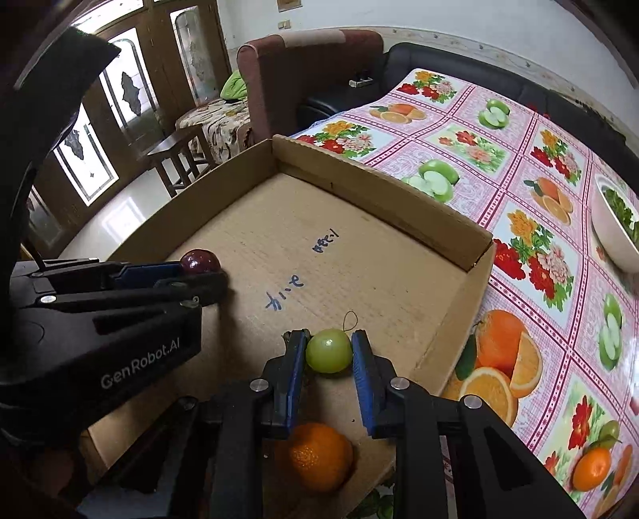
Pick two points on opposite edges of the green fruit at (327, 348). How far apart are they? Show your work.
Real span ≈ 2.2 cm
Edge pixels: (325, 329), (331, 373)
Span in the image = √((331 - 325)² + (373 - 329)²) = 44 px
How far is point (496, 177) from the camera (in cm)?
21.1
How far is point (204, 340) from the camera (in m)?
0.13
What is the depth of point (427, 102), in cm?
30.0
